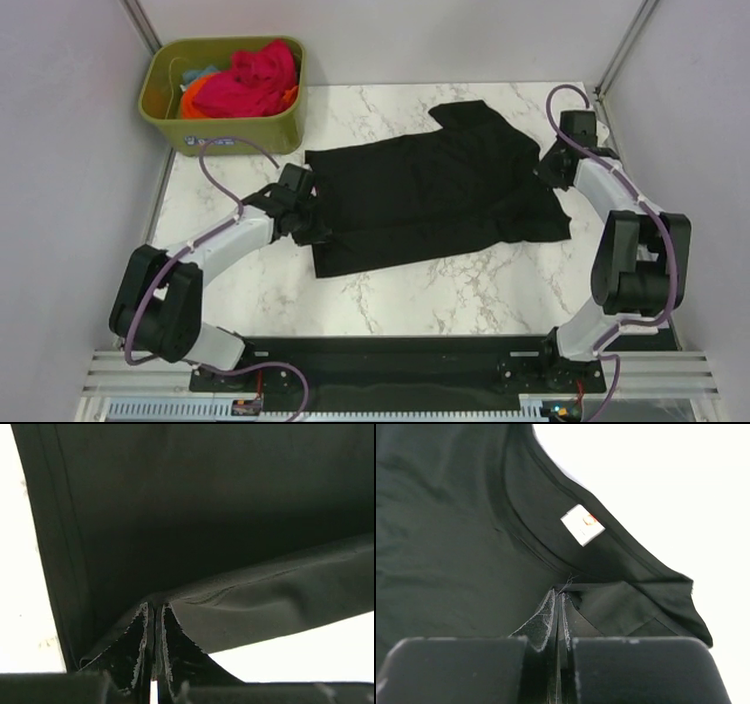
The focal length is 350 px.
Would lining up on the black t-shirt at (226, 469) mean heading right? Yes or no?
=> yes
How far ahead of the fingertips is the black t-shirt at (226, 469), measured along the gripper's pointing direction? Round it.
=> 0.07 m
